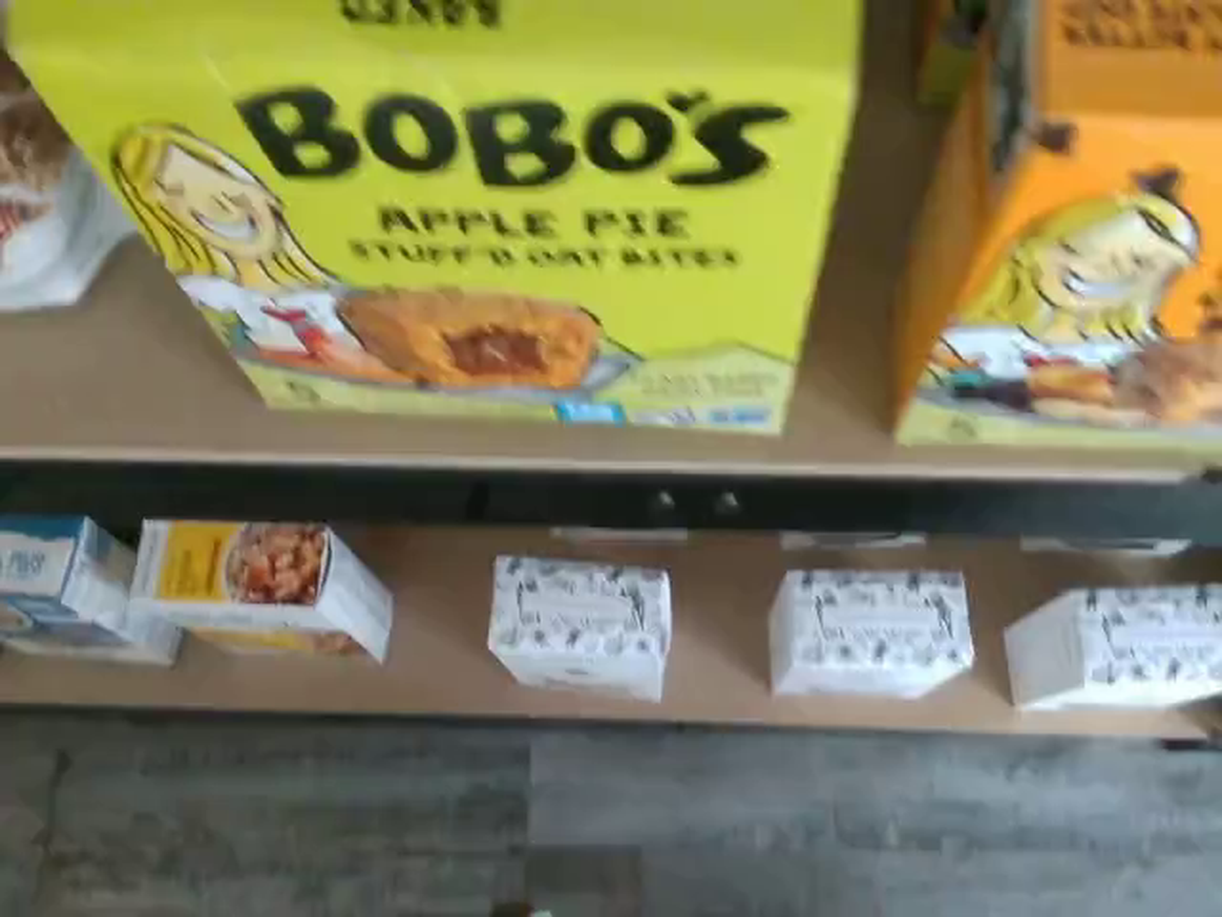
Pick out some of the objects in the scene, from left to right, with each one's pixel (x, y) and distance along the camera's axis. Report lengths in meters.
1. white snack bag: [60, 224]; 0.341 m
2. blue and white box: [65, 583]; 0.805 m
3. white and yellow box: [235, 585]; 0.798 m
4. white and yellow box: [554, 623]; 0.800 m
5. yellow-green snack box: [562, 211]; 0.240 m
6. white and yellow box: [888, 633]; 0.788 m
7. orange snack box: [1062, 285]; 0.248 m
8. white and yellow box: [1159, 648]; 0.774 m

